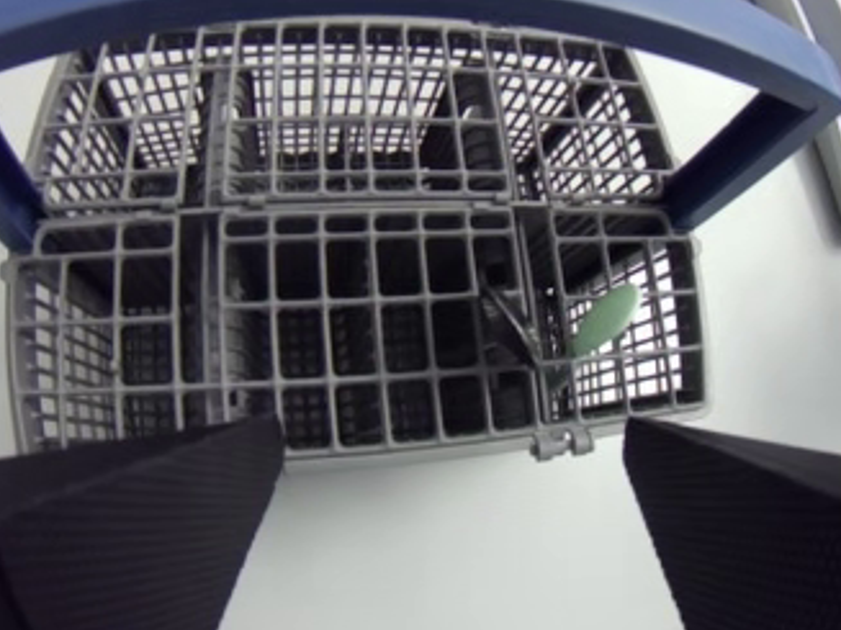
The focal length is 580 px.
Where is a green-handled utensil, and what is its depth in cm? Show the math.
Position in the image: (595, 325)
Edge pixels: (574, 358), (635, 285)
Size in the image = √((635 − 574)² + (358 − 285)²) = 95 px
Physical size ≈ 2.7 cm
Depth = focal length × physical size ÷ size in the image = 580 × 2.7 ÷ 95 = 16.5 cm
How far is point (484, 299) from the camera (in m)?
0.166
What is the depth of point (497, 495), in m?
0.274
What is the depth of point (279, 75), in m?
0.173
